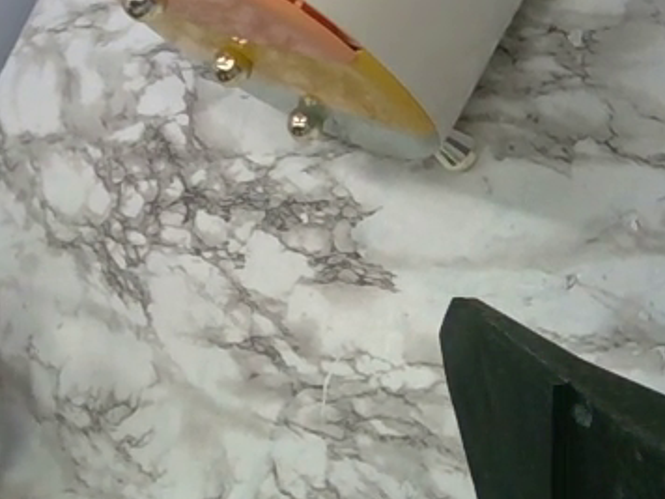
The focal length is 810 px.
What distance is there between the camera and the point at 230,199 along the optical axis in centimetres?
60.4

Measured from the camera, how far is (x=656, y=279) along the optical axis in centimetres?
43.6

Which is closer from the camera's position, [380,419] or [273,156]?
[380,419]

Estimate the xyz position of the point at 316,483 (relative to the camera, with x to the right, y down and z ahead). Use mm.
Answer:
(-11, 140, 496)

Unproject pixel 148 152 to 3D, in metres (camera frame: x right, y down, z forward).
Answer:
(-0.156, -0.082, 0.666)

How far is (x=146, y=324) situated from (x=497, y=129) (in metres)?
0.29

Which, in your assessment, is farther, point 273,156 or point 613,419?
point 273,156

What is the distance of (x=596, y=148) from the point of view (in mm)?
473

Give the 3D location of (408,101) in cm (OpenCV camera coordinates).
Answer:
(3.4, -7.0, 38.8)

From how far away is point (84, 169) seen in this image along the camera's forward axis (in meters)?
0.70

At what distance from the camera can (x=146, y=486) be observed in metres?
0.56

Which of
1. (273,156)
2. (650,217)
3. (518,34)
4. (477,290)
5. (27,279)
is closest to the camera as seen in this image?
(650,217)

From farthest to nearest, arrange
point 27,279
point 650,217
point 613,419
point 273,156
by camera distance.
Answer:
point 27,279 > point 273,156 > point 650,217 > point 613,419

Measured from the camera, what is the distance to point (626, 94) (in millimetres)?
474

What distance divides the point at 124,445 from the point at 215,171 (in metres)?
0.22

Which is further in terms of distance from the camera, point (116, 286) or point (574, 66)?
point (116, 286)

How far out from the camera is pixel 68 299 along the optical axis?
2.169 feet

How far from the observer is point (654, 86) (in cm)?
46.7

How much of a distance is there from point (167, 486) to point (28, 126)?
406 mm

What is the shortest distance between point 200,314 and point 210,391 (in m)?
0.06

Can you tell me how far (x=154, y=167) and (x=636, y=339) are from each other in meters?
0.39

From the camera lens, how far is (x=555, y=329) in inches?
17.86

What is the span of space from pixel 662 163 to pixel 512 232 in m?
0.09
